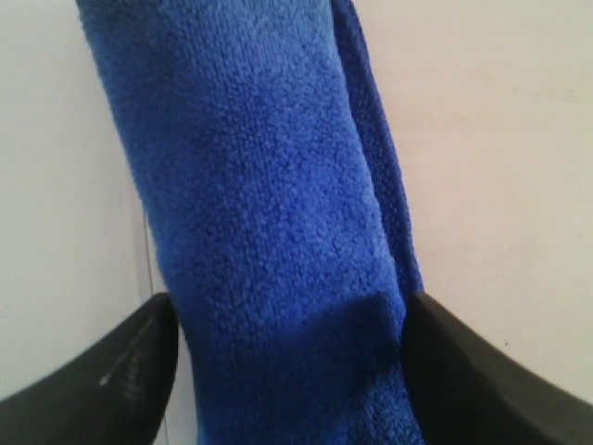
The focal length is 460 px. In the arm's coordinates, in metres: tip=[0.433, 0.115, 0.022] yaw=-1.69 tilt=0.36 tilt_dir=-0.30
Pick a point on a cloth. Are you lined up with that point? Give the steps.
Cloth: at (270, 185)
Spot straight below the gripper: (293, 325)
Offset right in the image ≈ -0.007 m
Offset up in the image ≈ 0.035 m
Image right, in the arm's axes = (cos(yaw), sin(yaw)) = (cos(-1.69), sin(-1.69)) = (-0.119, -0.993)
Image up, in the arm's axes = (-sin(yaw), cos(yaw)) = (0.993, -0.119)
Move = offset right × image right + offset up × image up = -0.007 × (-0.119, -0.993) + 0.035 × (0.993, -0.119) = (0.036, 0.003) m
Target = tip + move = (0.433, 0.115) + (0.036, 0.003) = (0.469, 0.118) m
Distance to move = √(0.036² + 0.003²) = 0.036 m
Lined up (within 0.02 m)? 0.036 ≥ 0.02, so no
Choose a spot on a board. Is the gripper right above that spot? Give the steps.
Board: at (56, 185)
Spot straight below the gripper: (293, 325)
Offset right in the image ≈ -0.072 m
Offset up in the image ≈ 0.036 m
Image right, in the arm's axes = (cos(yaw), sin(yaw)) = (cos(-1.69), sin(-1.69)) = (-0.119, -0.993)
Image up, in the arm's axes = (-sin(yaw), cos(yaw)) = (0.993, -0.119)
Move = offset right × image right + offset up × image up = -0.072 × (-0.119, -0.993) + 0.036 × (0.993, -0.119) = (0.044, 0.067) m
Target = tip + move = (0.433, 0.115) + (0.044, 0.067) = (0.477, 0.182) m
Distance to move = √(0.044² + 0.067²) = 0.080 m
Lined up (within 0.02 m)? 0.080 ≥ 0.02, so no
